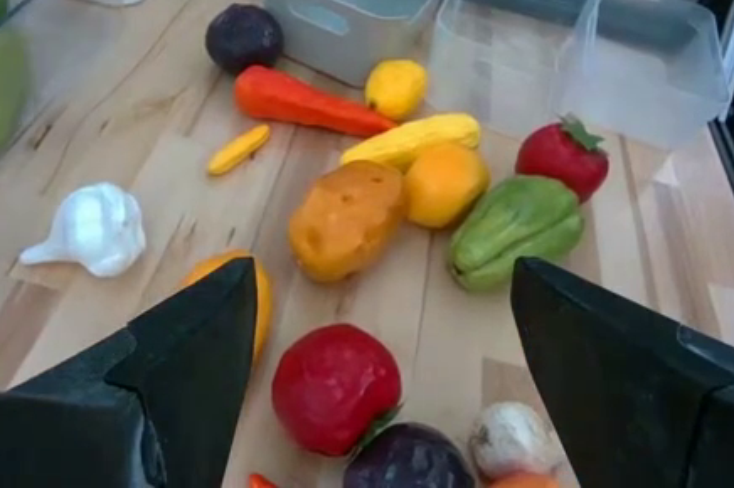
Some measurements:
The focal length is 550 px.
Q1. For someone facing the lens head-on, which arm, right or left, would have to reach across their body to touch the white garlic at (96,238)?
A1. Left

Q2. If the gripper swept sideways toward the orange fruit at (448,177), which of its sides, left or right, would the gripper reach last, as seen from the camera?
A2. Right

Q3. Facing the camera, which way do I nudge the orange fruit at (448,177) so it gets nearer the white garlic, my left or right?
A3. Right

